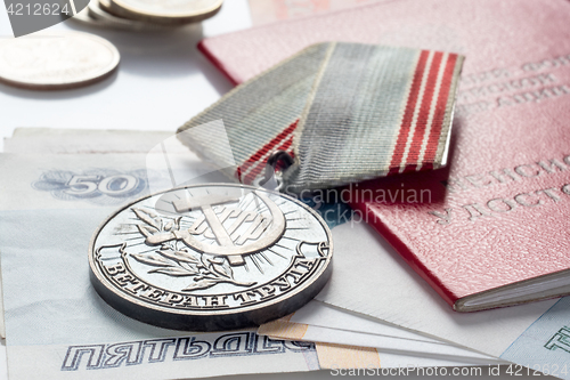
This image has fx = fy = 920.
Operator: Depth to the spot at 327,147, please.
Robot: 0.152 m
Operator: How far back from the lens is the silver coin near 210,257?
Robot: 0.126 m
Operator: Depth of the spot at 510,96 minus depth of the spot at 66,271?
Robot: 0.042 m
Operator: Depth reading at the striped ribbon?
Robot: 0.158 m
Operator: Based on this photo, what's the distance between the striped ribbon near 336,115 and the silver coin near 210,257?
Robot: 0.043 m
Operator: distance the spot at 510,96 and the spot at 327,147
Robot: 0.043 m
